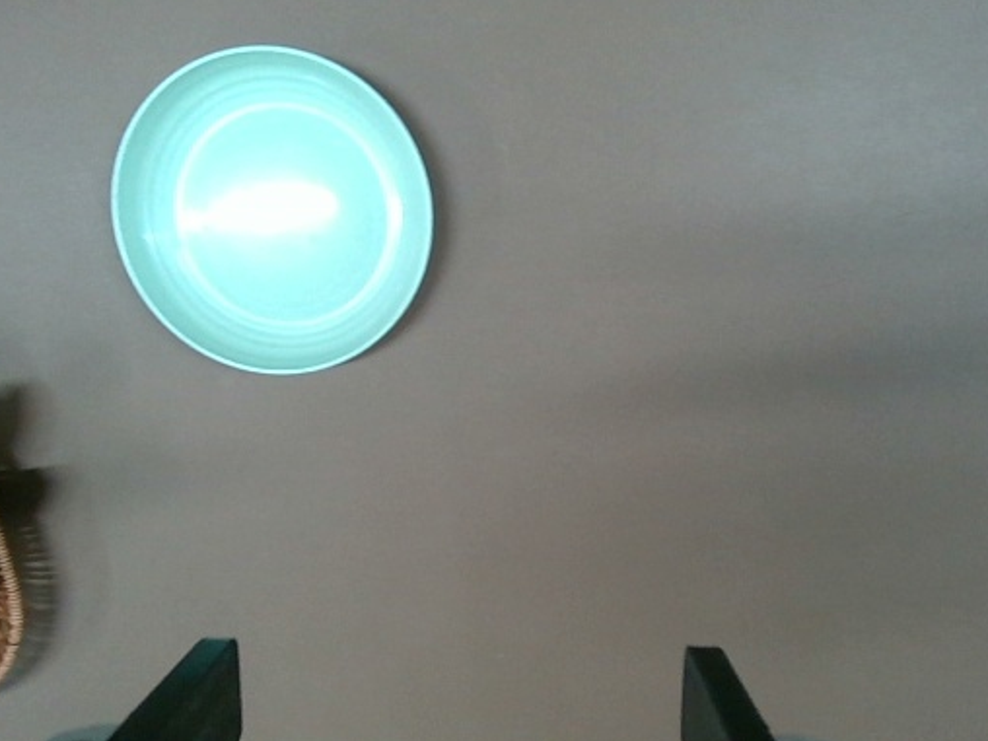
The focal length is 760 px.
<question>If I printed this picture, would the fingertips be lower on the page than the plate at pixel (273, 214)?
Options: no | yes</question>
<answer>yes</answer>
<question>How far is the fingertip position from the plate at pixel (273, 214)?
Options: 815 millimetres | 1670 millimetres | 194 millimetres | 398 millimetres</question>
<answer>398 millimetres</answer>
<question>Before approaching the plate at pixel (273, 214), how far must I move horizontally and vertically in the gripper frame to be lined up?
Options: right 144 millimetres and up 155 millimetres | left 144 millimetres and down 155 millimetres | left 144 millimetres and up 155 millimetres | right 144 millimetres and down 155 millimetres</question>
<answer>left 144 millimetres and up 155 millimetres</answer>
